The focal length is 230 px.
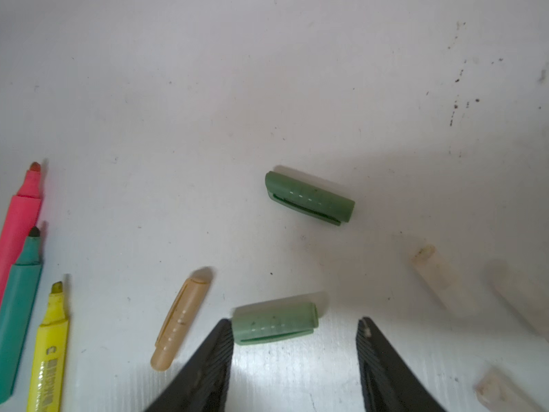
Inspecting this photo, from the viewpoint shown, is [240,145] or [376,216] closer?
[376,216]

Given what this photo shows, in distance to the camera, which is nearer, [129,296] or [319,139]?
[319,139]

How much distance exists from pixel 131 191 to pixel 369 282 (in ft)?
0.58

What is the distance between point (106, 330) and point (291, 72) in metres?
0.21

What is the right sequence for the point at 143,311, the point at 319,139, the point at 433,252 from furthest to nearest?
the point at 143,311
the point at 319,139
the point at 433,252

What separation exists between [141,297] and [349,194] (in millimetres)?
158

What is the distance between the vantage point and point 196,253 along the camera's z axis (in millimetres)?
165

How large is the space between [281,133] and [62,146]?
182 mm

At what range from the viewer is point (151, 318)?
0.17 meters

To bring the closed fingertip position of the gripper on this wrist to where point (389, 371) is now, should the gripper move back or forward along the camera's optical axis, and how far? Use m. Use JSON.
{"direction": "back", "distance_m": 0.030}

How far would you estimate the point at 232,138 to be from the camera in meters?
0.17

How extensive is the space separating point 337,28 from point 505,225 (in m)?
0.16

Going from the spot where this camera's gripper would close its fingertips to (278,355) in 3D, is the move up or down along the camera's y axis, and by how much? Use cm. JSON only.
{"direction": "down", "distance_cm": 3.8}

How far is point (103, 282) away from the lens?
0.594ft

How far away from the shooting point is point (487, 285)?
120 mm

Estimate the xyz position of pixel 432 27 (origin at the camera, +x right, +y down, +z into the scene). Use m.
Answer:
(0.103, -0.109, 0.139)

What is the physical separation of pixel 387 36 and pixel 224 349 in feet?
0.62

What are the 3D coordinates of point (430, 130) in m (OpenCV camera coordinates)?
(0.097, -0.044, 0.134)

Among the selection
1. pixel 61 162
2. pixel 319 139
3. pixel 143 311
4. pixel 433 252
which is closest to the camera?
pixel 433 252

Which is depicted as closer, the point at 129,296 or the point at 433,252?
the point at 433,252

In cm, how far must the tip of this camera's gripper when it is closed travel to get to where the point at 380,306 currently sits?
6.8

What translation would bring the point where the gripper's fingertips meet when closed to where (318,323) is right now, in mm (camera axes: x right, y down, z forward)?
(19, 16, 39)

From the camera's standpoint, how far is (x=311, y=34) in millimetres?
159

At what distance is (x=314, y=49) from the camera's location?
6.19 inches

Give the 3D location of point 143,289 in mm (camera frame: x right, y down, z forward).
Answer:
(-90, 54, 172)

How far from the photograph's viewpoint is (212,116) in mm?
172

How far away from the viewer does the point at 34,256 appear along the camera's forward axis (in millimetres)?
191
